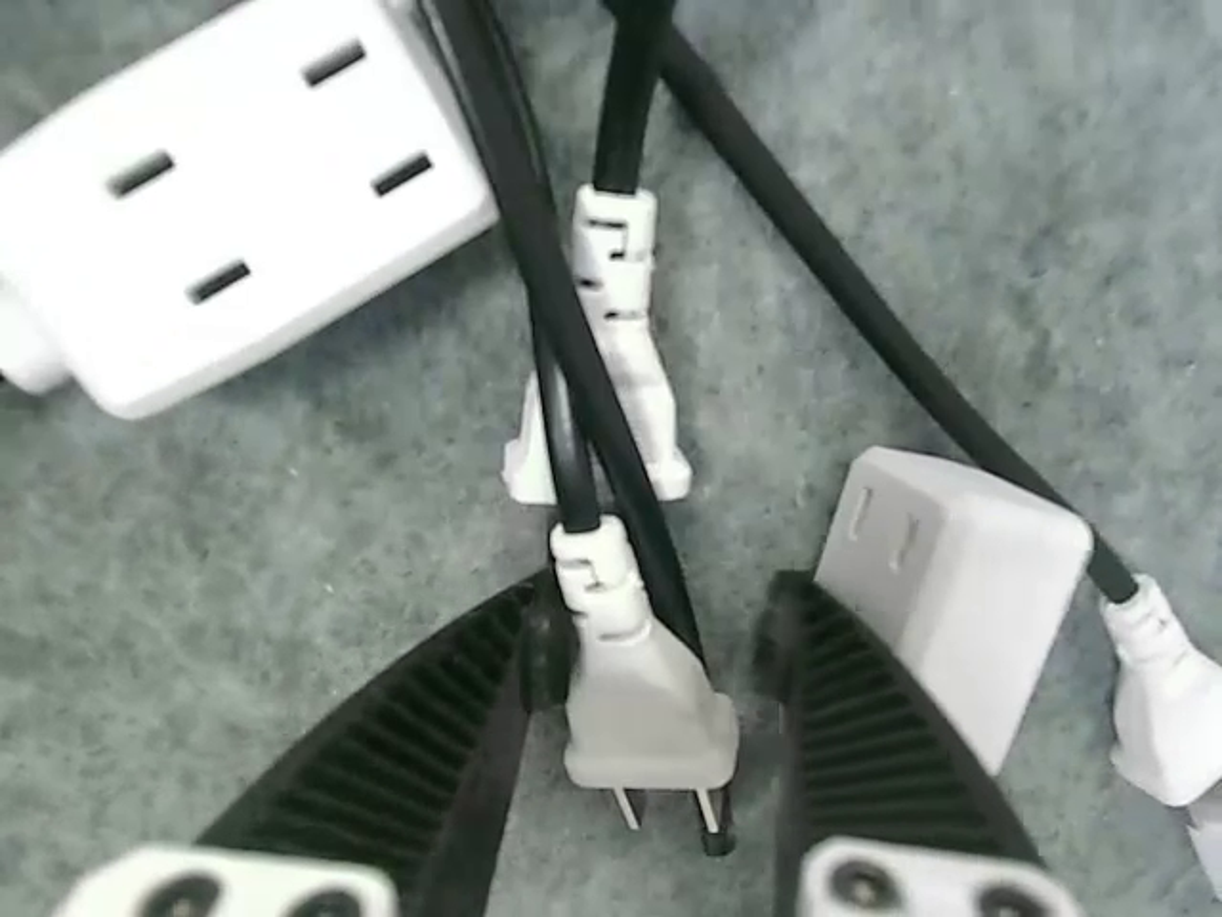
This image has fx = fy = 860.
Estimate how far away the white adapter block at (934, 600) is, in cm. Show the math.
Real size: about 3.4 cm
Edges: (823, 554), (1049, 648)
Apparent size = sqrt((1049 - 823)^2 + (648 - 554)^2) = 245 px
Distance = focal length * real size / apparent size = 860 * 3.4 / 245 = 11.9 cm
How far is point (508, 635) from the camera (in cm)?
11.4
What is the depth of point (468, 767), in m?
0.09
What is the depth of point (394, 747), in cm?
9.3
